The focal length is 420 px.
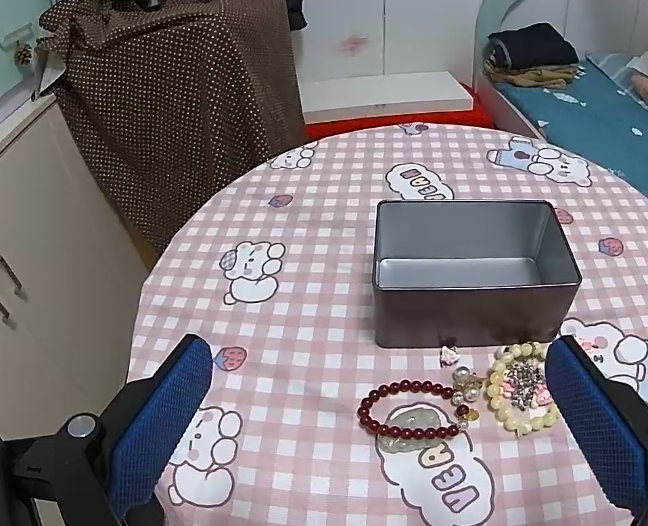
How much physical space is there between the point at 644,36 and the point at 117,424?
217.6 centimetres

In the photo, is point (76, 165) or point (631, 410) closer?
point (631, 410)

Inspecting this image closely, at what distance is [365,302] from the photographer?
0.341 meters

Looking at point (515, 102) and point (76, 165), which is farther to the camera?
point (515, 102)

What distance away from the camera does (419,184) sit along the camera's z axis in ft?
1.464

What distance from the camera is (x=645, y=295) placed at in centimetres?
29.1

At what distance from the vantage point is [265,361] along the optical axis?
0.311m

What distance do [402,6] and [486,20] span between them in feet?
1.109

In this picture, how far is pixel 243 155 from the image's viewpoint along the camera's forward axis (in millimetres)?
898

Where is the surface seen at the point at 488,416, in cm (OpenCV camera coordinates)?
(10.8, 10.7, 25.4)

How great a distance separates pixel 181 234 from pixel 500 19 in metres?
1.507

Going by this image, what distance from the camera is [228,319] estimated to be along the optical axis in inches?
13.51

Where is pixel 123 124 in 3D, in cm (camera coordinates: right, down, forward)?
(-48.1, -30.8, 85.7)

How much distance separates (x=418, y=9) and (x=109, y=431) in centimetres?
163.6

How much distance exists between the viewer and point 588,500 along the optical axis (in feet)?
0.633

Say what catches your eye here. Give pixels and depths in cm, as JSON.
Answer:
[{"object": "round pink-checked table", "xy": [312, 497], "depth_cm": 23.2}, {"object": "grey rectangular metal tin", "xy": [473, 312], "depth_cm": 26.6}]

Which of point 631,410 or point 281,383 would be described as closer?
point 631,410

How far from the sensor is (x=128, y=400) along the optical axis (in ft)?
0.274
